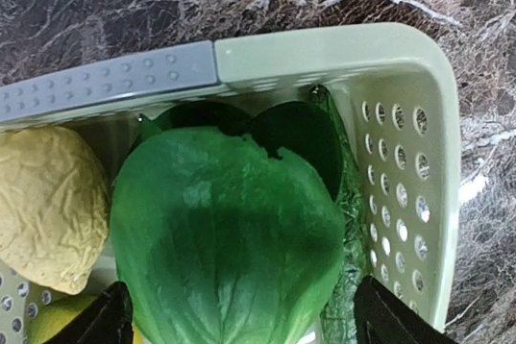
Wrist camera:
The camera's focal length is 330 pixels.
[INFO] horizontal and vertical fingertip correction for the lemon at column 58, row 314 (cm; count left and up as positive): +9.7, -6.1
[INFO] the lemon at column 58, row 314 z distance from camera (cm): 13.7
